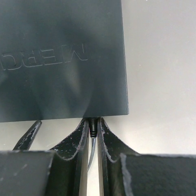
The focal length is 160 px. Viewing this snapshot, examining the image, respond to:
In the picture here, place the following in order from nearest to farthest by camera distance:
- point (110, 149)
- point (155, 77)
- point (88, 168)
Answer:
1. point (88, 168)
2. point (110, 149)
3. point (155, 77)

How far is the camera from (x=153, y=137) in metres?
0.157

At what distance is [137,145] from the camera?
0.534ft

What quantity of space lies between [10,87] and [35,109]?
1.03 inches

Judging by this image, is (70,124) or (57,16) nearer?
(57,16)

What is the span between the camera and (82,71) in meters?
0.117

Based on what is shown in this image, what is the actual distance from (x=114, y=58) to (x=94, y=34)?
21 mm

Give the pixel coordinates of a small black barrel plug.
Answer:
[93,127]

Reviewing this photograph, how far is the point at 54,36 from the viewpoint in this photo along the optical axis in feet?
0.360

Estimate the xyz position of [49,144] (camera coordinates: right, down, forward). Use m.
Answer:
(-0.053, 0.051, 0.175)

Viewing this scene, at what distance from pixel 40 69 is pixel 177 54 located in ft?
0.349

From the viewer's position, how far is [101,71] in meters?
0.116

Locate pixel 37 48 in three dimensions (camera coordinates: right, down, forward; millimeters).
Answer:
(-43, -36, 113)

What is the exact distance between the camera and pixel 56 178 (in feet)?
0.104

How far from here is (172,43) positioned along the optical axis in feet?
0.404

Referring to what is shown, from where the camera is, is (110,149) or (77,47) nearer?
(110,149)

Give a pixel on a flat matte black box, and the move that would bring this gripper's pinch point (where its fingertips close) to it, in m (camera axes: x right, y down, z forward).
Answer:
(44,57), offset (-0.034, -0.051, -0.034)

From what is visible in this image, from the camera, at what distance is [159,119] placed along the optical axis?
0.149 meters
